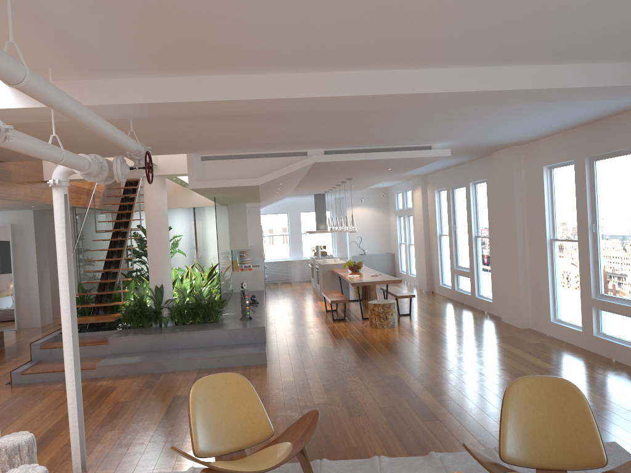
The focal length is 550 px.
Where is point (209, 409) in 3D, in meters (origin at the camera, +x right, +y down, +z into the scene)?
(-0.70, 1.14, 3.60)

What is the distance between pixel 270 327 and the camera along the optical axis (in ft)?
30.7

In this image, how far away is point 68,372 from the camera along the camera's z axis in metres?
3.97

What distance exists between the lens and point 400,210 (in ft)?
50.3

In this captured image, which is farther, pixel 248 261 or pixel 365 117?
pixel 248 261

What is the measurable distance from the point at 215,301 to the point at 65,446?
414cm

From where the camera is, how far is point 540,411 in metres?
3.19

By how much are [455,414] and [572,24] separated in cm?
321

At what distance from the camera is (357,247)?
16588mm

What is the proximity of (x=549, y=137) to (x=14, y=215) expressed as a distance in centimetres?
980

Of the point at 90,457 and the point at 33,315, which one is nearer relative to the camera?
the point at 90,457

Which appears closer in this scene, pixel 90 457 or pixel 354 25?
pixel 354 25

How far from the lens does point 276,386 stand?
19.4ft

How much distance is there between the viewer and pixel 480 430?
172 inches

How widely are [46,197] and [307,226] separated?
32.7 feet

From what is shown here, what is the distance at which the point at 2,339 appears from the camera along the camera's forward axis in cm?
895

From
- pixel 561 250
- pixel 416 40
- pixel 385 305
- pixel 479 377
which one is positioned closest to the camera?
pixel 416 40

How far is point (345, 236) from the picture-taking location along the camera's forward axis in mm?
17006

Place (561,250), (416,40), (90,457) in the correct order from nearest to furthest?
1. (416,40)
2. (90,457)
3. (561,250)

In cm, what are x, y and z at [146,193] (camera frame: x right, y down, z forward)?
(-246, -62, 797)

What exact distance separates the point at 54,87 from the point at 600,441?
3.36 metres

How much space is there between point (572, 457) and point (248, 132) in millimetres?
4023

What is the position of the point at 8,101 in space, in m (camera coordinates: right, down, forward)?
(-2.06, -0.90, 3.67)
